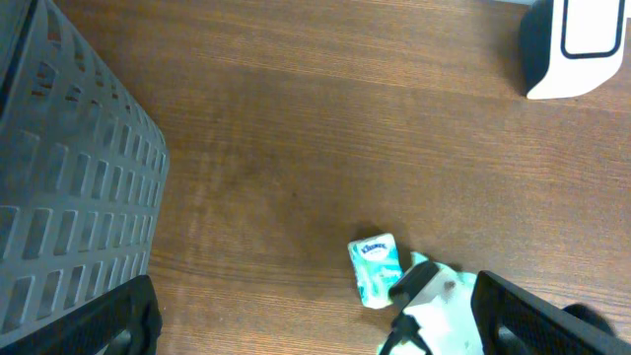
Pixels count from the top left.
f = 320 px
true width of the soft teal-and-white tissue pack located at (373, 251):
49 mm.
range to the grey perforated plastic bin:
213 mm.
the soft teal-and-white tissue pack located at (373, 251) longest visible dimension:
75 mm.
